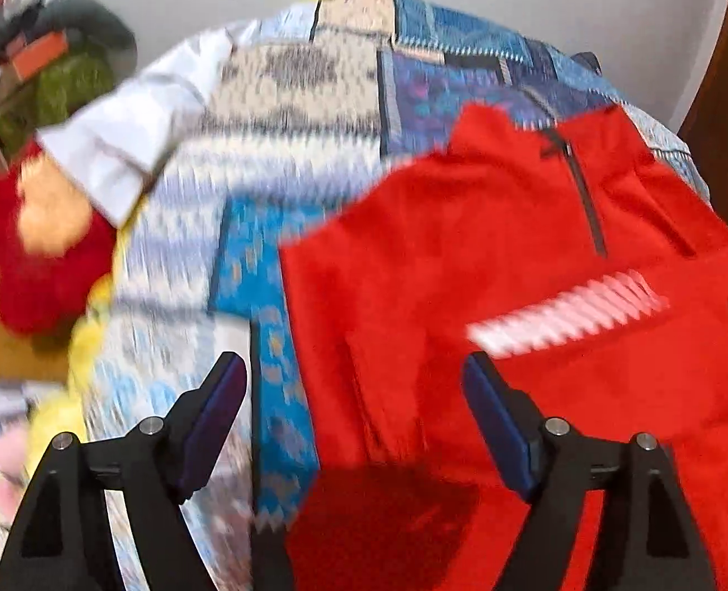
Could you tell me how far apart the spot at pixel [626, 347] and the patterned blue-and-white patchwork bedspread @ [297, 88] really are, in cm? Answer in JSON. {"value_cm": 45.6}
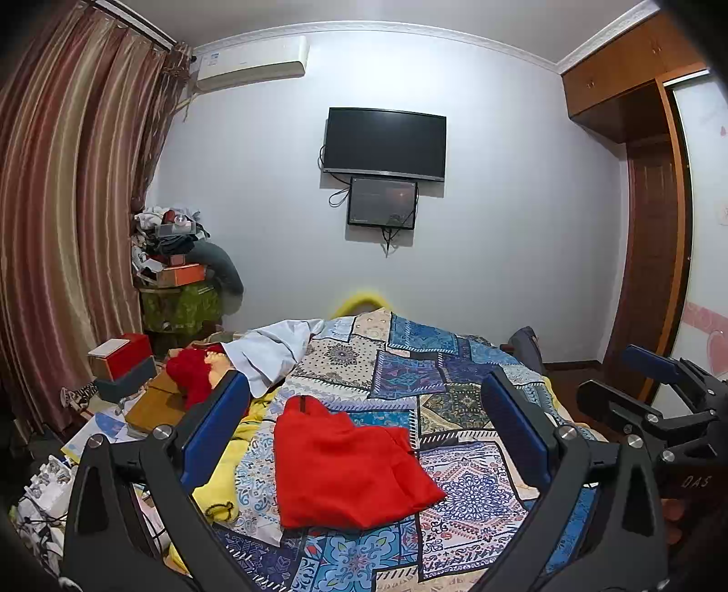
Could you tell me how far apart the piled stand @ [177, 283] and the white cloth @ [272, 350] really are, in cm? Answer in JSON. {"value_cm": 85.9}
